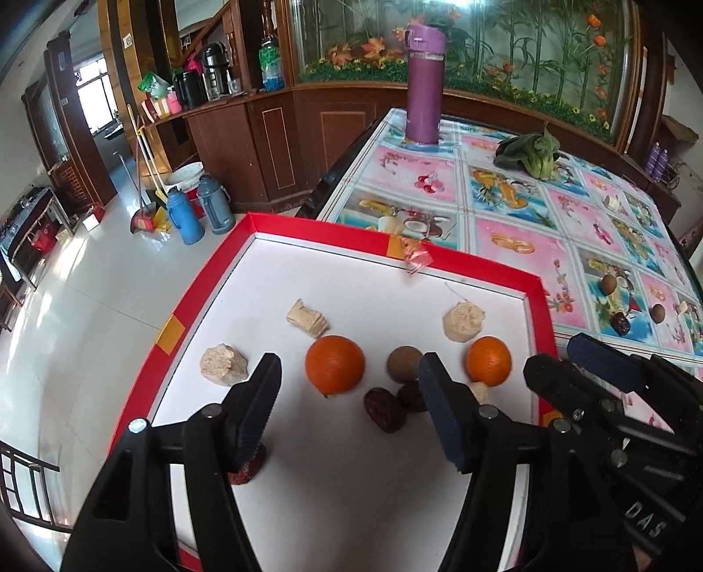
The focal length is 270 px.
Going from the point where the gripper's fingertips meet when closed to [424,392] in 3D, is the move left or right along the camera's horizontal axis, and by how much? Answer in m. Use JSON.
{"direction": "right", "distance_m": 0.031}

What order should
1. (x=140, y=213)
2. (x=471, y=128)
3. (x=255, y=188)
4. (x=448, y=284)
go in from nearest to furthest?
(x=448, y=284) < (x=471, y=128) < (x=255, y=188) < (x=140, y=213)

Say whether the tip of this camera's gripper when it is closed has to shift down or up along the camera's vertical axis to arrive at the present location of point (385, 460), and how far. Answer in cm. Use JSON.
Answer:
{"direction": "down", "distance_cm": 6.2}

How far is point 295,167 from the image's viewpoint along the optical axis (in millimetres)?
1402

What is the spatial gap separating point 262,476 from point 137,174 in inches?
87.16

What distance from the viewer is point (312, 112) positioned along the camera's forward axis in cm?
113.7

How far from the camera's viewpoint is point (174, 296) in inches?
47.15

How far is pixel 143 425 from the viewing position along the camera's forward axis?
5.9cm

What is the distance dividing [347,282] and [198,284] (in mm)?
115

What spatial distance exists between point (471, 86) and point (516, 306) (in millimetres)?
1263

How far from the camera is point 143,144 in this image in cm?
122.5

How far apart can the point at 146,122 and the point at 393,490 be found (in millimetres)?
2026

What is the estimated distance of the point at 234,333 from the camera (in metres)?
0.180

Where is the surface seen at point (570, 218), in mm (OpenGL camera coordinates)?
(322, 104, -285)

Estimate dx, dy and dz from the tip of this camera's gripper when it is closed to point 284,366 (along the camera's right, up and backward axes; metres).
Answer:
(-0.041, -0.014, -0.036)

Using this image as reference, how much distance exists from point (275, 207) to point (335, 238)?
144.0cm

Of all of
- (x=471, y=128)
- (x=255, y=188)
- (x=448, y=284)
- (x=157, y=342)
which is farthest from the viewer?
(x=255, y=188)

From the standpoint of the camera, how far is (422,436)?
13.9 cm

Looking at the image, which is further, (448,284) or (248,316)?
(448,284)

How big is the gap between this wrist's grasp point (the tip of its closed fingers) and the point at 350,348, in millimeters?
12

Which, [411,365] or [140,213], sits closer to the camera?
[411,365]

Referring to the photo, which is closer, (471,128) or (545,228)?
(545,228)

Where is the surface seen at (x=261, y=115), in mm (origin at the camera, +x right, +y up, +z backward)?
(-430, 864, -1084)

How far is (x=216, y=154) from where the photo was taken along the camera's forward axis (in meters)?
1.251

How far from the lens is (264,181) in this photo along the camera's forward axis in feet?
4.532

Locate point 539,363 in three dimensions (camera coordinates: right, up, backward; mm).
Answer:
(85, -33, -95)

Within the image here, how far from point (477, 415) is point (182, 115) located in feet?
5.536
